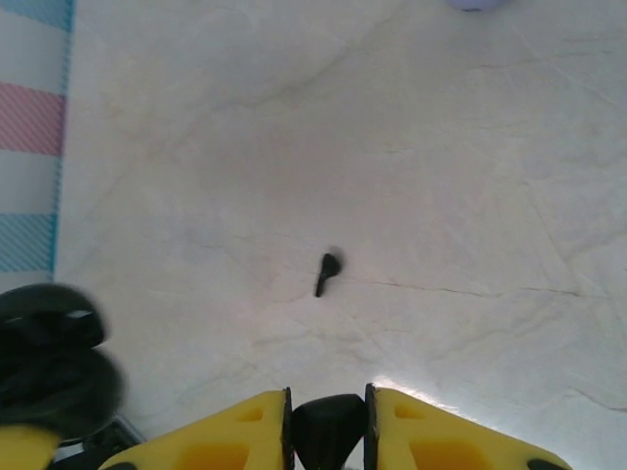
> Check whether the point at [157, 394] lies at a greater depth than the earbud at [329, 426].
Yes.
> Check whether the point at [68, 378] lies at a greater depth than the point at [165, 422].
No.
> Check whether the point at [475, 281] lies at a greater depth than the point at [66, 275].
No.
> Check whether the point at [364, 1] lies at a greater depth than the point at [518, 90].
Yes.
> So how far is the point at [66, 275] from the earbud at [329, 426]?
61.7 cm.
